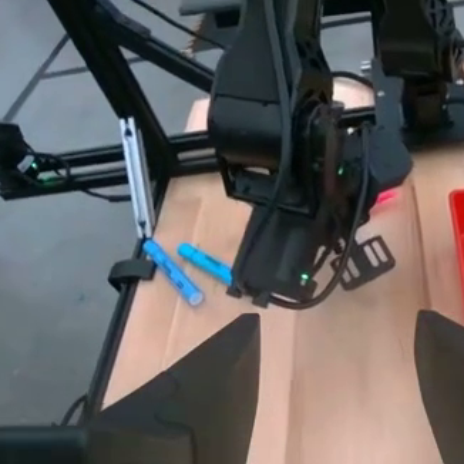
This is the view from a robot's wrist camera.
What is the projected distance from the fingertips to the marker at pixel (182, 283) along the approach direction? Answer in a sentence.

To be level with the marker at pixel (182, 283), the gripper must still advance 38.4 centimeters.

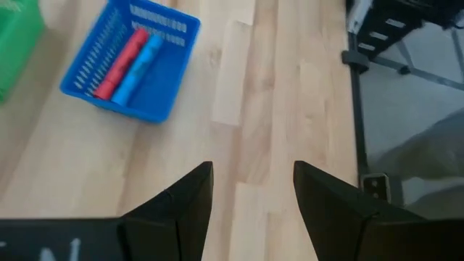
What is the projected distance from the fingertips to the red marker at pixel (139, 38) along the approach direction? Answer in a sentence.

To be level with the red marker at pixel (139, 38), the gripper must still advance 25.2 centimeters.

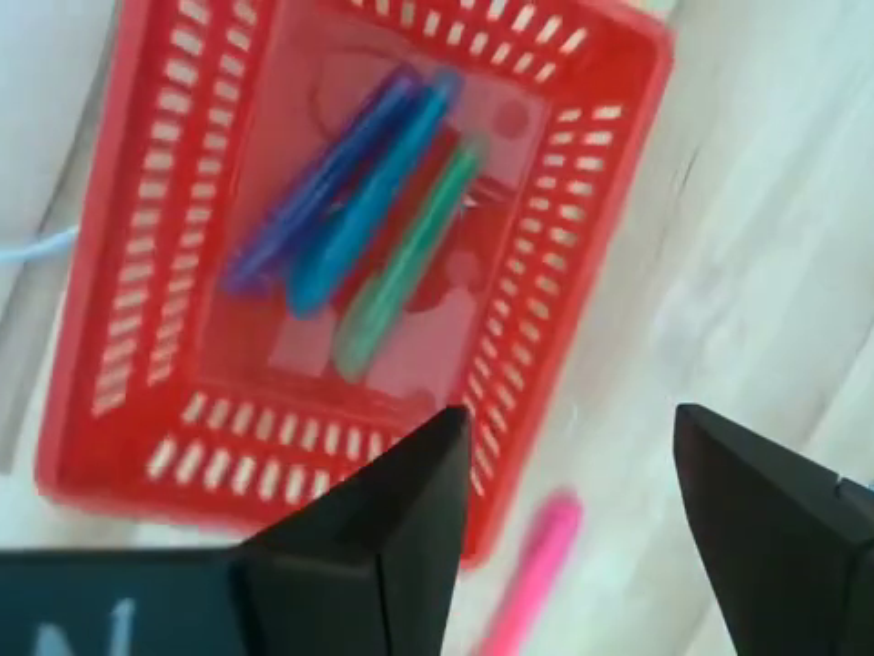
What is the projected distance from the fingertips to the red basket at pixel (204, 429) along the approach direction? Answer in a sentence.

To be level with the red basket at pixel (204, 429), the gripper must still advance 5.8 centimeters.

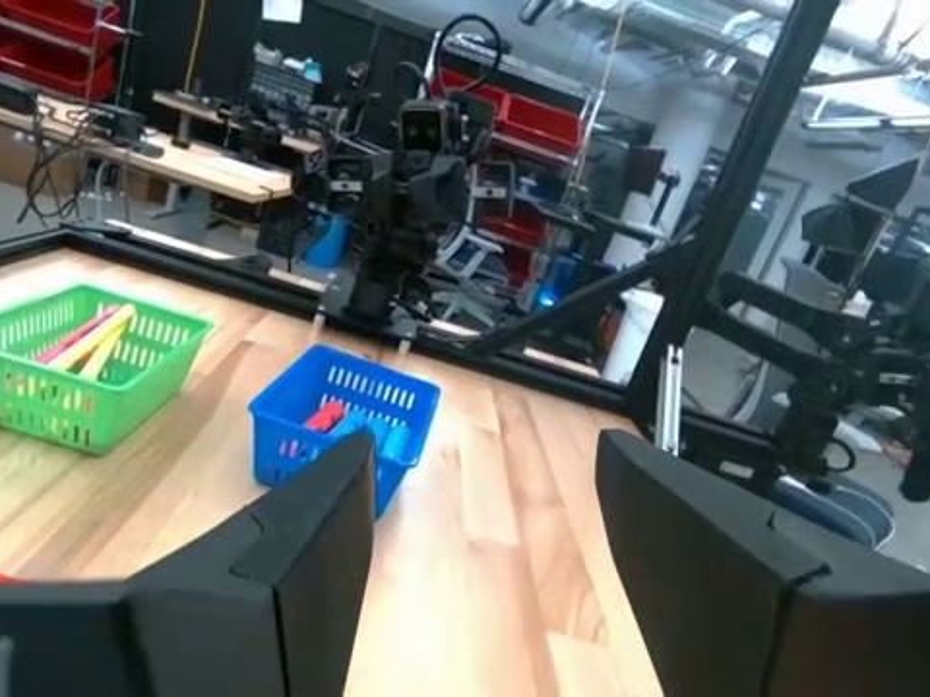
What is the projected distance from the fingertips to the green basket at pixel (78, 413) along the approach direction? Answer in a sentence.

To be level with the green basket at pixel (78, 413), the gripper must still advance 24.8 centimeters.

